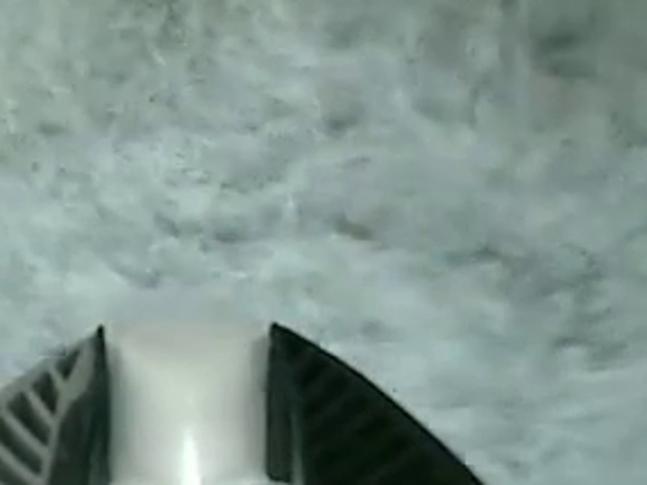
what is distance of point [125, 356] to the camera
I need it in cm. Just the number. 13
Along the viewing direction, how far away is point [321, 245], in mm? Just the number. 214
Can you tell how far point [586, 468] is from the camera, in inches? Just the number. 9
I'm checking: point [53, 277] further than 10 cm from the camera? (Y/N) Y.
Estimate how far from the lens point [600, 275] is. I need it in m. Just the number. 0.21
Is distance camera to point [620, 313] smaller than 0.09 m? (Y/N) N.
